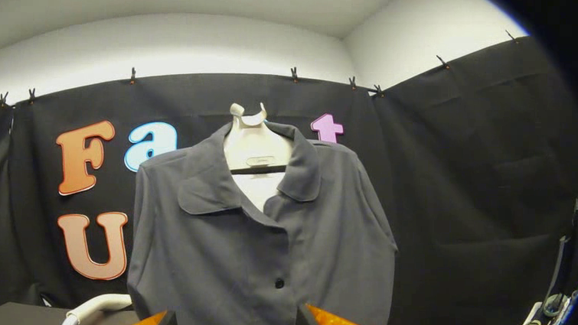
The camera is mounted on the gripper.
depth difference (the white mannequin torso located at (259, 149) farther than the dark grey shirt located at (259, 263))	0.096 metres
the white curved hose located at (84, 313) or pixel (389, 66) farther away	pixel (389, 66)
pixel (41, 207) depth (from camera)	0.712 metres
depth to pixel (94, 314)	0.369 metres
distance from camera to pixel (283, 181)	0.411 metres
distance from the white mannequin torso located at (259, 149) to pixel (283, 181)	0.083 metres
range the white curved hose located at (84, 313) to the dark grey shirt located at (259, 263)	0.435 metres
